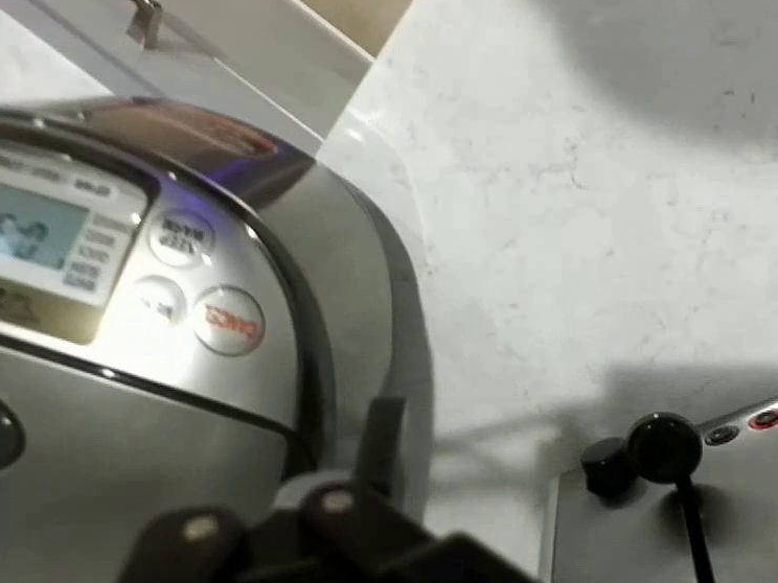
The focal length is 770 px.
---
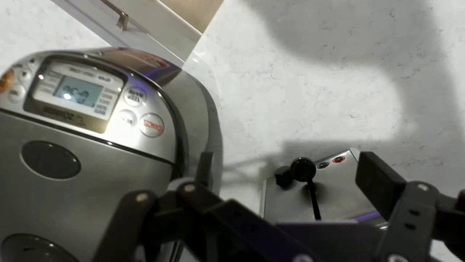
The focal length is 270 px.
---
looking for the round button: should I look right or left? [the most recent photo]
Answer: Left.
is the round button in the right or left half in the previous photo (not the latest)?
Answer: Left.
